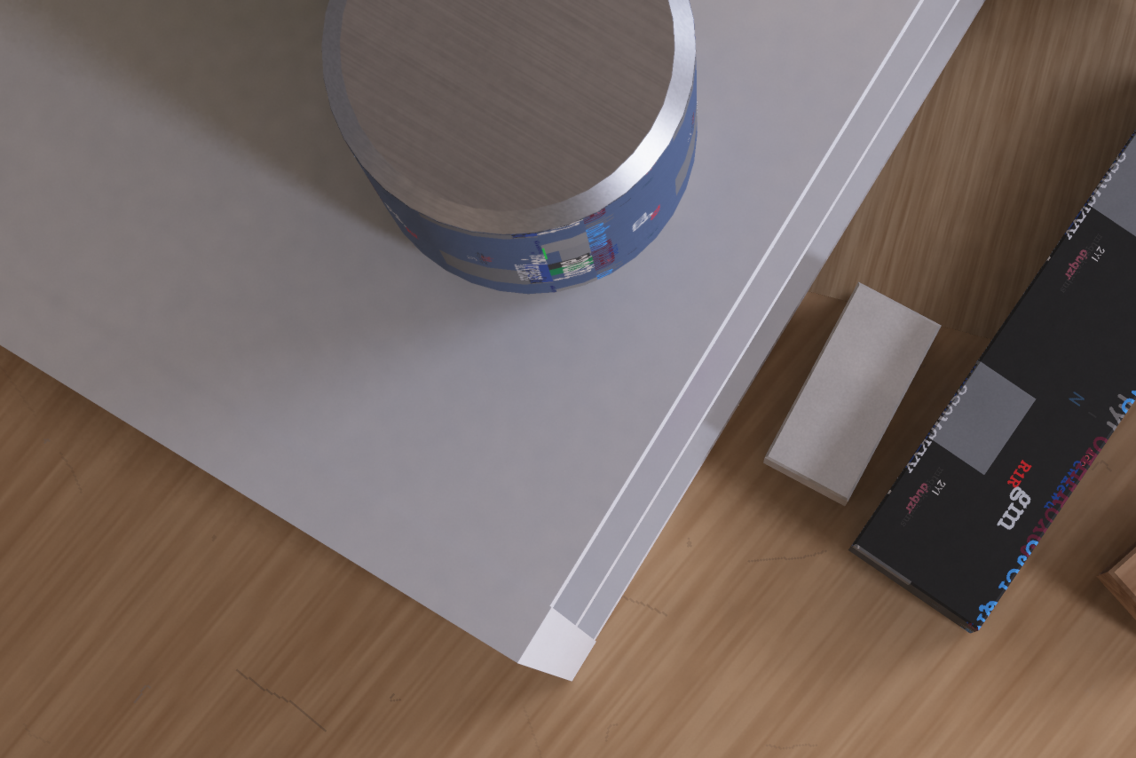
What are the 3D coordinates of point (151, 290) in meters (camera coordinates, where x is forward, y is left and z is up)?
(0.841, 0.094, 0.020)

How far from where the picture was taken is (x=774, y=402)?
117.3cm

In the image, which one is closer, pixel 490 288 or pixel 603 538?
pixel 490 288

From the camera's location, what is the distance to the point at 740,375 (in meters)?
1.159

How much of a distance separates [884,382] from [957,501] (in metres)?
0.044

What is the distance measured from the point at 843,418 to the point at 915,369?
27 mm

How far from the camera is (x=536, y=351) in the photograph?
83.6cm

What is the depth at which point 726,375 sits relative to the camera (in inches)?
39.25

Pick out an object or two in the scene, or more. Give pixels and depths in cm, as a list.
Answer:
- box (851, 393): 114.6 cm

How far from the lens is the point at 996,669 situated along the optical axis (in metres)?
1.162

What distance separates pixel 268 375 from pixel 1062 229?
0.406 meters

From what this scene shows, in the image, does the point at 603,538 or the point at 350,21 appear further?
the point at 603,538

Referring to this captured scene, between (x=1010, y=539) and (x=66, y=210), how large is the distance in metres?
0.388

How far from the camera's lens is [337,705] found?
3.835 ft

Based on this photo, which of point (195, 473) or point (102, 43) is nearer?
point (102, 43)

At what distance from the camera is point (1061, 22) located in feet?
3.872

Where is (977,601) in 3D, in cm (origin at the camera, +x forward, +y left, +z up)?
(112.7, -12.4, -6.7)

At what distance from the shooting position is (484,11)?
0.732m
